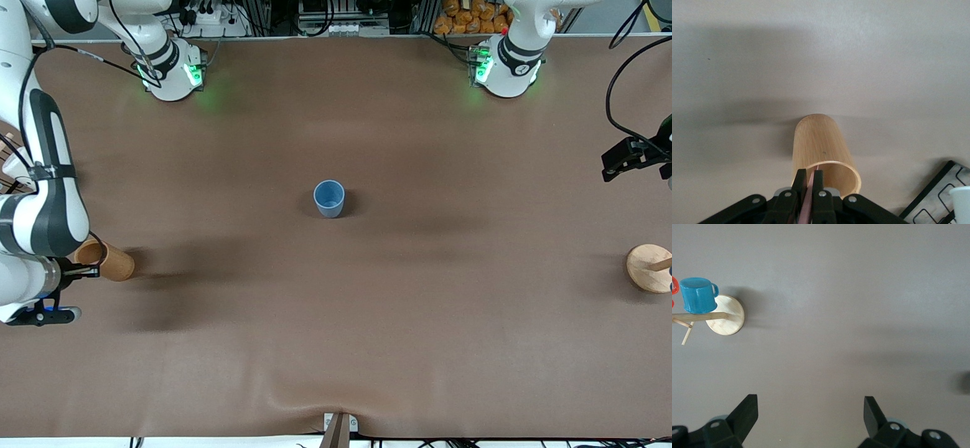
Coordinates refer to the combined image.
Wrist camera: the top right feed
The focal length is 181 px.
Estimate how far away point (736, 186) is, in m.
0.351
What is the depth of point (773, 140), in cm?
31.8
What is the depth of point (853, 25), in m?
0.259
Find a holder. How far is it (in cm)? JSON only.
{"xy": [821, 144], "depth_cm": 22.5}
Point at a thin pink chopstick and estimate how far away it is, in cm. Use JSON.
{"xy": [807, 206], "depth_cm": 12.3}
